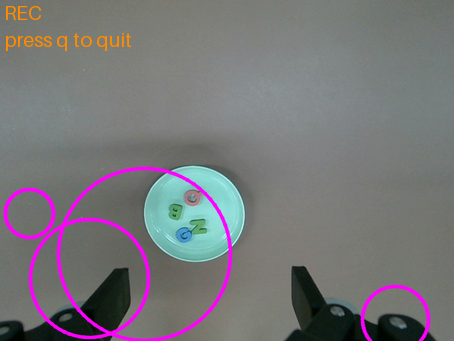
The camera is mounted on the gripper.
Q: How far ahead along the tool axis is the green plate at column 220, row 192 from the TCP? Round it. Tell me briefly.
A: Estimated 39 centimetres.
